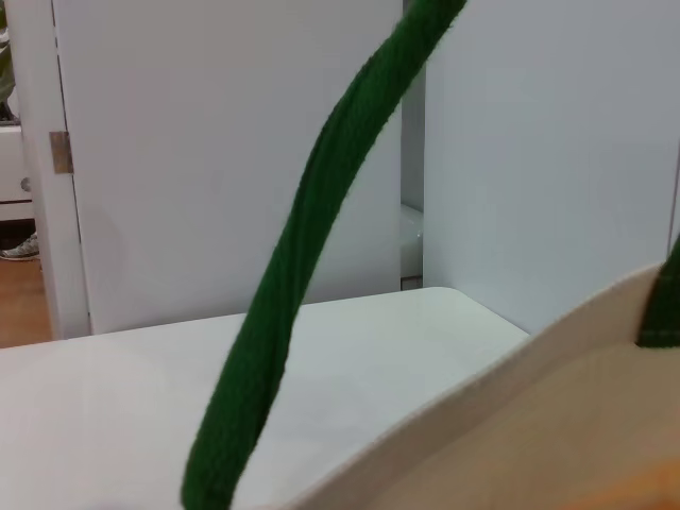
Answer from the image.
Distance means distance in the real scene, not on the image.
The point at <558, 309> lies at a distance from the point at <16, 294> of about 2086 mm.
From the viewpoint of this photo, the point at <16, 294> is 2224 mm away.
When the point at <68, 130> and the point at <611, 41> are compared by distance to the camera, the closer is the point at <611, 41>.
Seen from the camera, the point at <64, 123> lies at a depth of 677 mm.
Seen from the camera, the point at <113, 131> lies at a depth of 695 mm.
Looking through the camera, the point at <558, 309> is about 623 mm away.
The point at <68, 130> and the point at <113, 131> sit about 44 mm from each other.
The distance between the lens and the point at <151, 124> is 708 mm.
